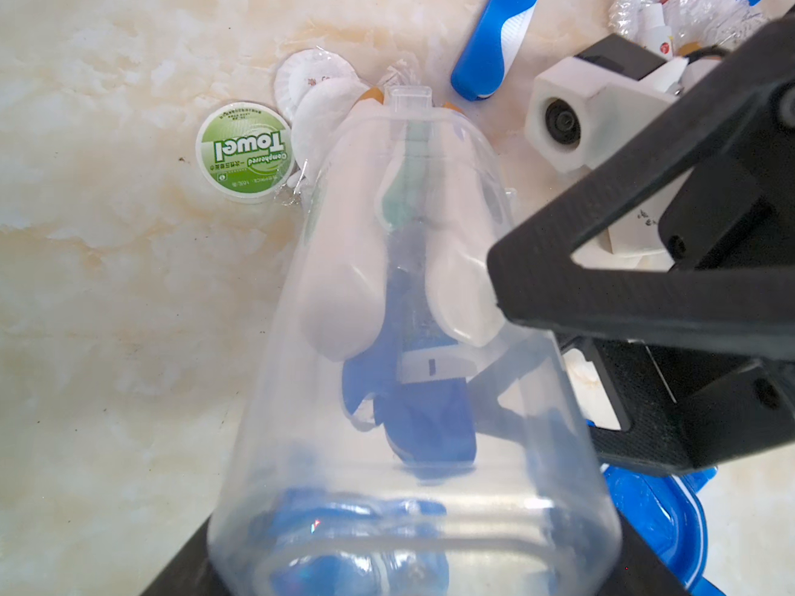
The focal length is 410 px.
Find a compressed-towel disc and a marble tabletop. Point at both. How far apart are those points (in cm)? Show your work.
Compressed-towel disc: pixel (244, 154), depth ≈ 20.5 cm
Marble tabletop: pixel (10, 231), depth ≈ 17.7 cm
Offset in the image plane ≈ 9.9 cm
Depth offset = 20.5 - 17.7 = 2.8 cm
Straight-line distance = √(offset in the image plane² + depth offset²) = √(9.9² + 2.8²) = 10.3 cm
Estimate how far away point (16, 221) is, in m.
0.178
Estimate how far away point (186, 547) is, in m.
0.071
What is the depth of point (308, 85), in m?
0.216
